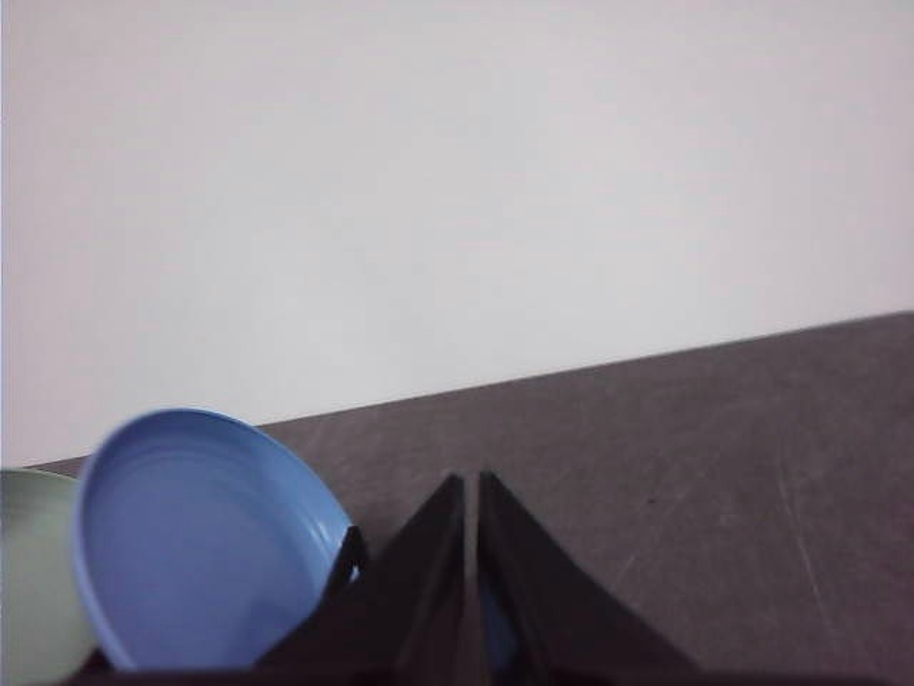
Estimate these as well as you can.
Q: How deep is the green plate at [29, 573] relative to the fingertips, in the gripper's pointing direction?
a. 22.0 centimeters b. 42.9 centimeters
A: a. 22.0 centimeters
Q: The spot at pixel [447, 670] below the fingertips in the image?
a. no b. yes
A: b. yes
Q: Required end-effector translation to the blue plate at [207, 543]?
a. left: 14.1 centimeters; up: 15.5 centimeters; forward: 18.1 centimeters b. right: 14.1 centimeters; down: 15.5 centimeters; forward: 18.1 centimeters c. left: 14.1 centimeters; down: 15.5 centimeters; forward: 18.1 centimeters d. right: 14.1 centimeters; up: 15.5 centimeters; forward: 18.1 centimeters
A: c. left: 14.1 centimeters; down: 15.5 centimeters; forward: 18.1 centimeters
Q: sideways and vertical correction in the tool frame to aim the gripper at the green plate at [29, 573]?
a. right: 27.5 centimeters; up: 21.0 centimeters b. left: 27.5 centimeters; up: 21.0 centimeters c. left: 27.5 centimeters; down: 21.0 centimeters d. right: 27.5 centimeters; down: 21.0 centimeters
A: c. left: 27.5 centimeters; down: 21.0 centimeters
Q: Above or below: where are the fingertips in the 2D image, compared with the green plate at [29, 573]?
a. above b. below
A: a. above
